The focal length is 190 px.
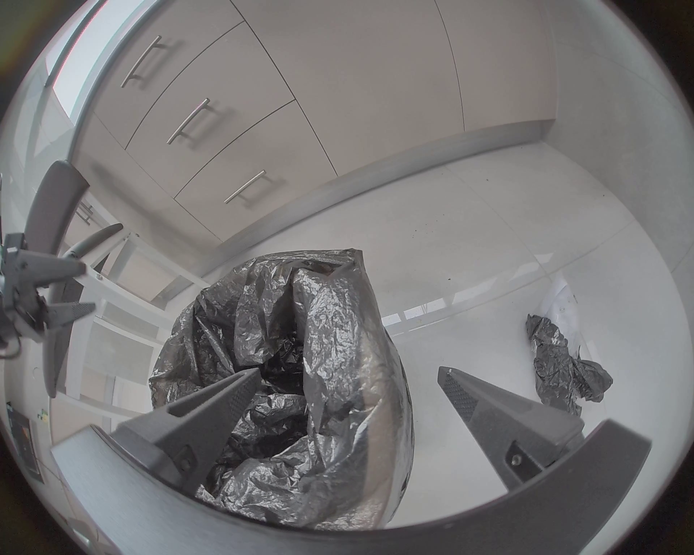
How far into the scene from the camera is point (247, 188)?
45.2 cm

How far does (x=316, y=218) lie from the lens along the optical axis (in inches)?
23.99

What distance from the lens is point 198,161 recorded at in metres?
0.36

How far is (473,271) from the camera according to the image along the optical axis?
31.4cm

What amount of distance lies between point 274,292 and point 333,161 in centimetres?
43.7

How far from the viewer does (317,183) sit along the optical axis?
47.7 centimetres

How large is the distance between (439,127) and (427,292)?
42.3 centimetres

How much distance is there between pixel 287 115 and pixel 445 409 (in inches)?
24.99

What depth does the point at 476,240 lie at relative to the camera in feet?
1.12

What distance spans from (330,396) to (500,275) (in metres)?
0.37

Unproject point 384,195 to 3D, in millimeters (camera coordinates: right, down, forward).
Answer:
(113, -249, 532)

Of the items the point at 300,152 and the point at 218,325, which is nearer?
the point at 218,325

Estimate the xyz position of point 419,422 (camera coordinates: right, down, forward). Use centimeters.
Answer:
(11.0, 21.9, 23.0)

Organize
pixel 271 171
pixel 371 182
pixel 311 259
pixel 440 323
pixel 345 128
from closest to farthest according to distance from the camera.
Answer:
pixel 311 259 → pixel 440 323 → pixel 345 128 → pixel 271 171 → pixel 371 182

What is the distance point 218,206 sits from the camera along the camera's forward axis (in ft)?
1.56

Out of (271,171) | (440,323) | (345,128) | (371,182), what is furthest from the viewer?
(371,182)

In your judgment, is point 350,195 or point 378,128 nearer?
point 378,128

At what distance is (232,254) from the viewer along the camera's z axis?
0.71 m

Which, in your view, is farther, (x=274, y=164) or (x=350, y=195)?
(x=350, y=195)

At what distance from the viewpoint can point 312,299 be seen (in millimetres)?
105

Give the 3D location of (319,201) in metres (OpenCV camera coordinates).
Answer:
(-0.089, -0.247, 0.577)

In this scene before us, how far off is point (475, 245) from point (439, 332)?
0.651 ft

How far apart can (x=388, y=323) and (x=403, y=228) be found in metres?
0.23
